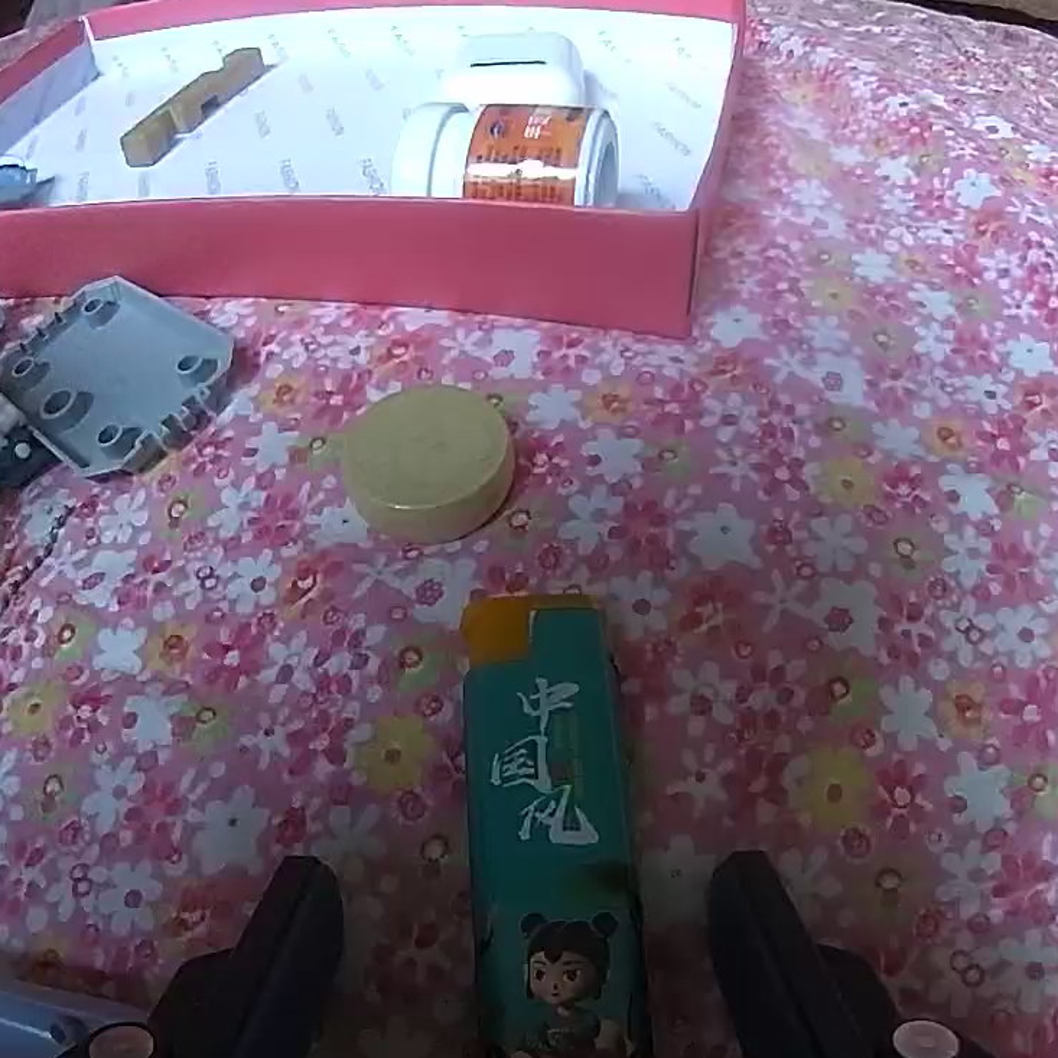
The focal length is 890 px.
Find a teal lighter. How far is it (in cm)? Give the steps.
Position in the image: (554, 862)
Edges: (469, 857), (636, 846)
Size in the image = √((636 - 469)² + (857 - 846)²) = 167 px
Real size ≈ 2.3 cm
Distance from the camera = focal length × real size / size in the image = 890 × 2.3 / 167 = 12.3 cm
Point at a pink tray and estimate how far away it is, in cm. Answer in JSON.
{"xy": [299, 256], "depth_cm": 18.2}
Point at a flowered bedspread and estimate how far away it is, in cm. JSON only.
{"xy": [963, 487], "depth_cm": 15.7}
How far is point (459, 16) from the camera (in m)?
0.270
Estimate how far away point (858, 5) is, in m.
0.408
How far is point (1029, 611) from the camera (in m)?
0.142
